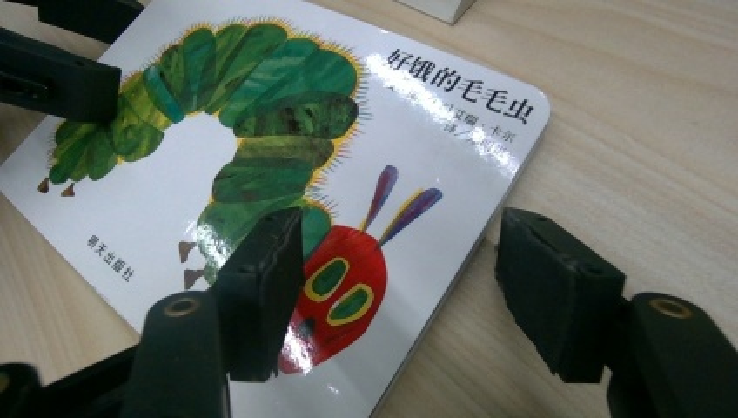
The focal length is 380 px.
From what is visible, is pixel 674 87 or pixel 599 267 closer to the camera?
pixel 599 267

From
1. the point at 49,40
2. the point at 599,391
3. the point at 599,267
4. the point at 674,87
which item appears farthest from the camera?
the point at 49,40

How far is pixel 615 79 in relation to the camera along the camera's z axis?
0.401ft

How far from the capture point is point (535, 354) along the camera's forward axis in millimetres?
101

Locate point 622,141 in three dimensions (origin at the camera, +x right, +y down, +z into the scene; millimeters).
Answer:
(77, -20, 115)

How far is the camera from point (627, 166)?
0.367 feet

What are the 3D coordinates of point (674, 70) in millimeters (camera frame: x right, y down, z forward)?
(97, -44, 118)

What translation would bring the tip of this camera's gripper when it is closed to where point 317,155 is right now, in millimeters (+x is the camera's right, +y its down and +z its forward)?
(-25, -23, 9)

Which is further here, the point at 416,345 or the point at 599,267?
the point at 416,345

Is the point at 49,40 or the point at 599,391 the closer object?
the point at 599,391

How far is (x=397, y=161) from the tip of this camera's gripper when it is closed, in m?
0.02

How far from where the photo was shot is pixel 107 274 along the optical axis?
12.6 cm

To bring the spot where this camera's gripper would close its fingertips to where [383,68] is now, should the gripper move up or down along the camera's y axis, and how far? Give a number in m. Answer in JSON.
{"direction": "up", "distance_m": 0.053}

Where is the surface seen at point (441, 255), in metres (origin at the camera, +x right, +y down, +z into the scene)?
(0.020, 0.013, 0.103)

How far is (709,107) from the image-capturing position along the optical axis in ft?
0.37

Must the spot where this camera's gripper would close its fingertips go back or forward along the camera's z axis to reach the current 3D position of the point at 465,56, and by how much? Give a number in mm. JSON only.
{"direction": "forward", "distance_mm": 27}

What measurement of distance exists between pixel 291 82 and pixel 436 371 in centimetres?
10.6

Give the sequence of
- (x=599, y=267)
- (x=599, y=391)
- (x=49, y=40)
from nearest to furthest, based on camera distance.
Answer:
1. (x=599, y=267)
2. (x=599, y=391)
3. (x=49, y=40)

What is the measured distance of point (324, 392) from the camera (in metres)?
0.10

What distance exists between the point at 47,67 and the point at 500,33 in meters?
0.16

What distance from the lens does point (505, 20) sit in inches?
5.54

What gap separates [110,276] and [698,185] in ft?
0.60

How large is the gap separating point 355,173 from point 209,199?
5.0 cm

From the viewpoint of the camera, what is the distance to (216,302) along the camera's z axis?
6.7cm

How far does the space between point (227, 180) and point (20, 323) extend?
10.8cm

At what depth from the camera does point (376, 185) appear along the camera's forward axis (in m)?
0.11
